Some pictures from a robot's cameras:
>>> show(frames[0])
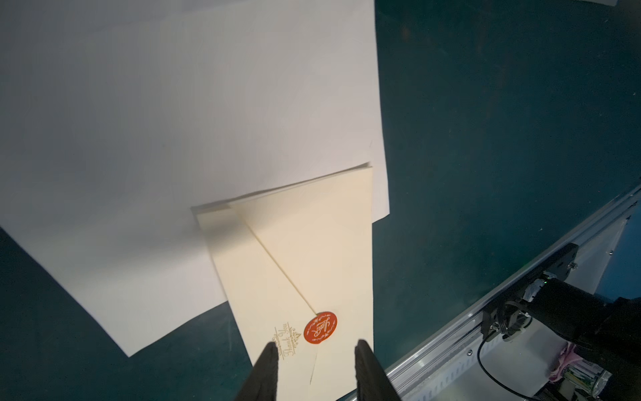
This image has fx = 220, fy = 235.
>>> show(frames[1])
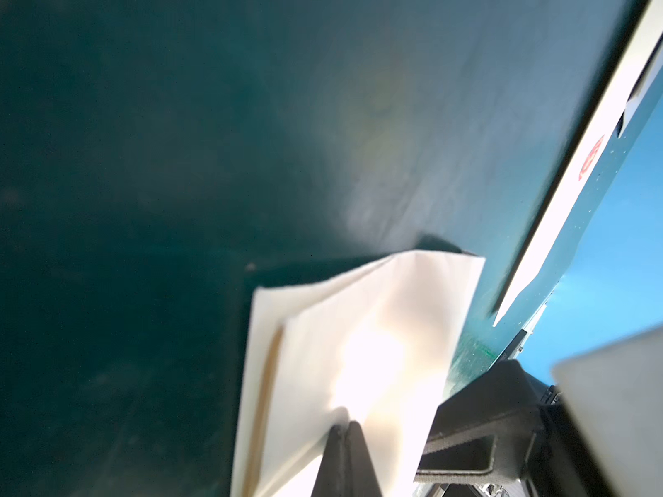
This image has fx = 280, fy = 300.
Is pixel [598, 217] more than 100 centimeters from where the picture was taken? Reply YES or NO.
NO

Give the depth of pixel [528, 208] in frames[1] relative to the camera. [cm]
approx. 13.7 centimeters

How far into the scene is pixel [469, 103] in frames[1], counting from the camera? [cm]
approx. 6.5 centimeters

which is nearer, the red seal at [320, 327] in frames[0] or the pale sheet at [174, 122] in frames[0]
the pale sheet

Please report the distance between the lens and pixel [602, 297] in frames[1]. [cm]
approx. 52.4 centimeters

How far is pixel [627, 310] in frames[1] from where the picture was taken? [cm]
approx. 50.6 centimeters

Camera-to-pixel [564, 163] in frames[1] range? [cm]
approx. 14.7 centimeters

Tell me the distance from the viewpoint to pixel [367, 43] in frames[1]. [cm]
approx. 4.3 centimeters

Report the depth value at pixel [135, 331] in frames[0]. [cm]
approx. 12.7 centimeters

